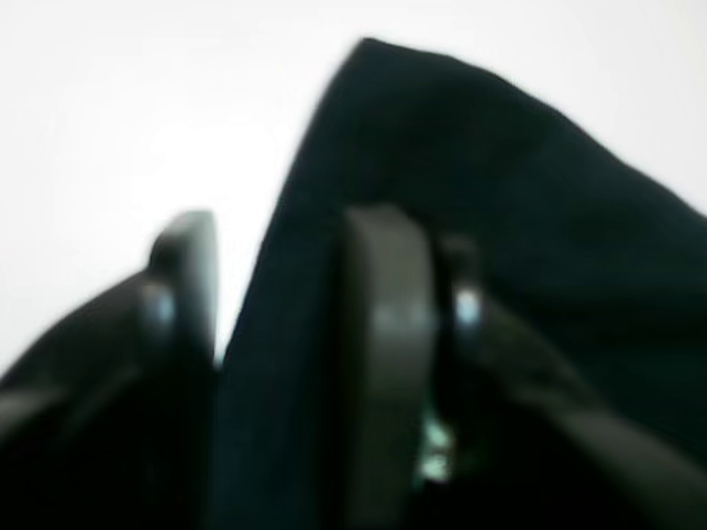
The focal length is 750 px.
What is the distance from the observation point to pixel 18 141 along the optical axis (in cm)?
12.2

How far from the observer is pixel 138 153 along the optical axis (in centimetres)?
12.4

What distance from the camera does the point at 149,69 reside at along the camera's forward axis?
12.9cm

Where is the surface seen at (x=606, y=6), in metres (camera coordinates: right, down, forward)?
(0.046, -0.047, 0.144)

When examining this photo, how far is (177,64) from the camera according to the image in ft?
0.43

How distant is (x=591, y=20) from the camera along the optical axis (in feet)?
0.47

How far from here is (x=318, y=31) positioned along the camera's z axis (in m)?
0.14

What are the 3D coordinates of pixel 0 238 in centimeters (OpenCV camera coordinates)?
(-5.7, -0.4, 11.7)

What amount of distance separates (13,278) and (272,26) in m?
0.06

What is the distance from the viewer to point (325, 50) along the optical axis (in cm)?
13.4

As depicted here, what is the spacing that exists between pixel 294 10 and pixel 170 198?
42mm

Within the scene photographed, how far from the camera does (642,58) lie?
0.465ft

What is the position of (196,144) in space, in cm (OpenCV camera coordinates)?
(-2.7, -2.0, 12.6)

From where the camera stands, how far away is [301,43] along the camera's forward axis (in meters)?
0.13
